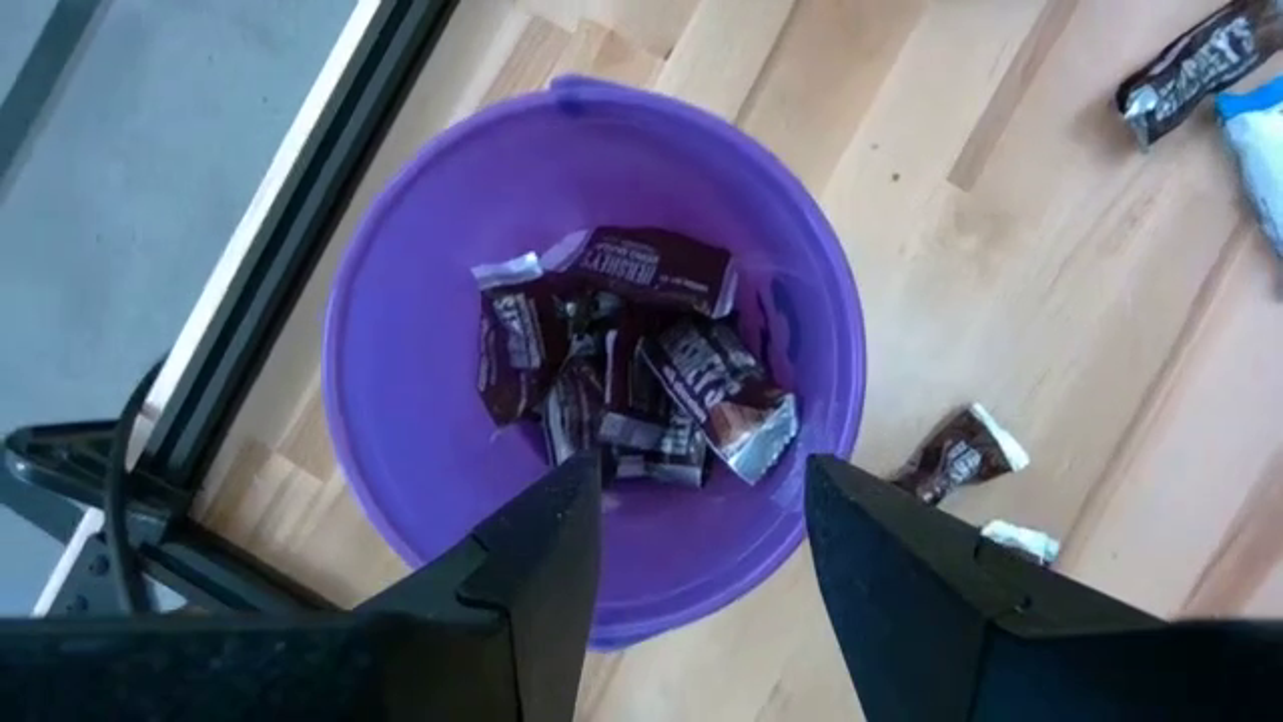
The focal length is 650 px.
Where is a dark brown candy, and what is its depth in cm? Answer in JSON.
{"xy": [702, 362], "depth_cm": 22.7}
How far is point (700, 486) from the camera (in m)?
0.249
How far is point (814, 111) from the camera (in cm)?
28.2
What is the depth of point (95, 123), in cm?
118.8
